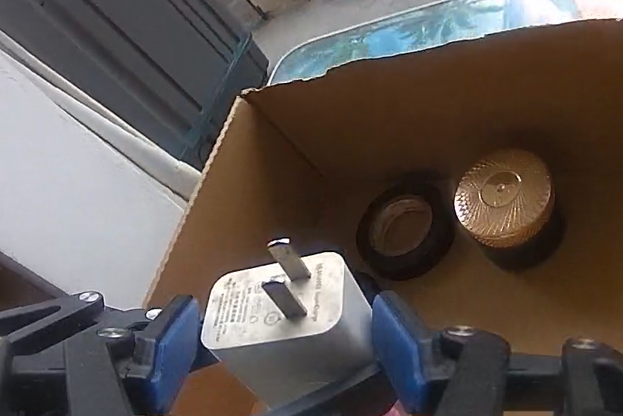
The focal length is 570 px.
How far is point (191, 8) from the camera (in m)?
1.34
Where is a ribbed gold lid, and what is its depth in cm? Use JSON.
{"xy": [507, 195], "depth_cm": 29.5}
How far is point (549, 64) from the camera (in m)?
0.26
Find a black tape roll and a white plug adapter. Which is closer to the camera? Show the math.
Black tape roll: at (406, 229), depth ≈ 36.6 cm
White plug adapter: at (289, 325), depth ≈ 13.3 cm
Depths: 13.3 < 36.6
Closer: white plug adapter
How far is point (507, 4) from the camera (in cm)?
45.0
